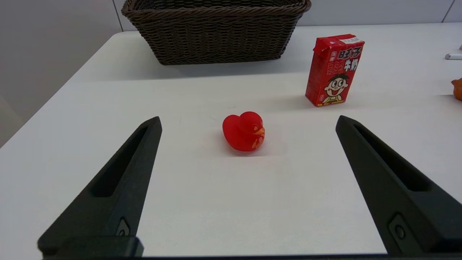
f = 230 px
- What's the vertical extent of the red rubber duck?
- 3.7cm
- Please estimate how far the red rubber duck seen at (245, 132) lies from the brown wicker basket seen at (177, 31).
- 22.5cm
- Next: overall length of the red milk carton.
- 9.2cm
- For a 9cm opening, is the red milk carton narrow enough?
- Yes
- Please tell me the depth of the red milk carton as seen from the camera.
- 27.9cm
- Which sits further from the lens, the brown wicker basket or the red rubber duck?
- The brown wicker basket
